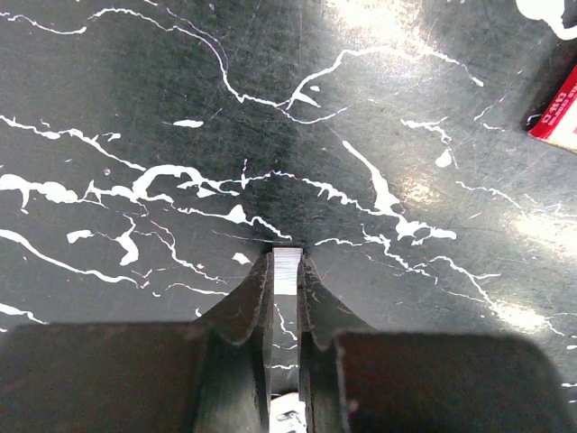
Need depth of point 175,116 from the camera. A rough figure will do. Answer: 12 cm.
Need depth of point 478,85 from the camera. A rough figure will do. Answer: 12 cm.
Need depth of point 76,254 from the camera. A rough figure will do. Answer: 15 cm.
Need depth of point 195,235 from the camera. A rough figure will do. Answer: 15 cm.
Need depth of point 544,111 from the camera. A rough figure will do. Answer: 12 cm.
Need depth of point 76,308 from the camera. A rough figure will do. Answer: 16 cm.
